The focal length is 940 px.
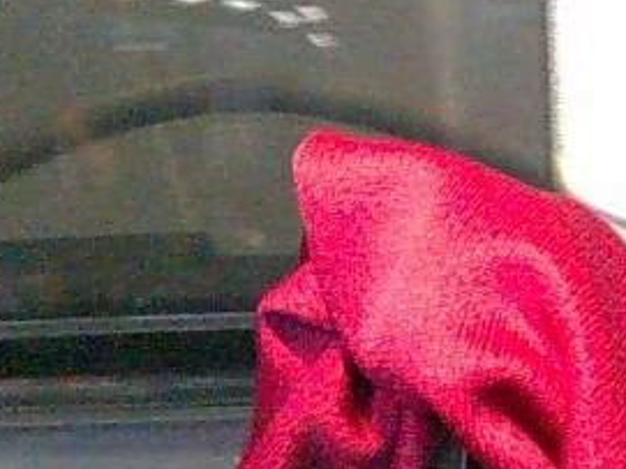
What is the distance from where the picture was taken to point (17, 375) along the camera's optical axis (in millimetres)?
363

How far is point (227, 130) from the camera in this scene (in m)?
0.338

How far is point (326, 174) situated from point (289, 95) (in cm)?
23.1

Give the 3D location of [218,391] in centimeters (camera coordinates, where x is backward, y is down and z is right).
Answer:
(-34.0, 5.5, -3.2)

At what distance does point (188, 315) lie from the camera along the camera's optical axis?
356 mm

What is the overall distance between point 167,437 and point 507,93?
17.0 centimetres

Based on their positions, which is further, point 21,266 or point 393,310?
point 21,266

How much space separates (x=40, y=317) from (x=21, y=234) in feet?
0.111

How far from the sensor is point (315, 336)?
10.5cm

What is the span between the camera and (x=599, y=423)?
7.0 centimetres

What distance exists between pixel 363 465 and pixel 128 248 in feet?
0.919

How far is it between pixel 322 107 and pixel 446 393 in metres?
0.254

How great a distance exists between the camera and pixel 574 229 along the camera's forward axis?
0.085m

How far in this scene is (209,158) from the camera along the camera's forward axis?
13.53 inches

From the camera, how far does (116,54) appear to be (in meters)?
0.337

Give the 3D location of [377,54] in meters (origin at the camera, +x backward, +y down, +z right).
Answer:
(-0.312, -0.060, 0.022)

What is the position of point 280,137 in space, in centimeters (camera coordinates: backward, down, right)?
(-33.3, -3.4, -1.0)

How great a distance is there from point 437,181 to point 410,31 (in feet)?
0.729

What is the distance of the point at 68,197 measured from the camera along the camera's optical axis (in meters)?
0.362

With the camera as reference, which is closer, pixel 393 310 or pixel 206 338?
pixel 393 310
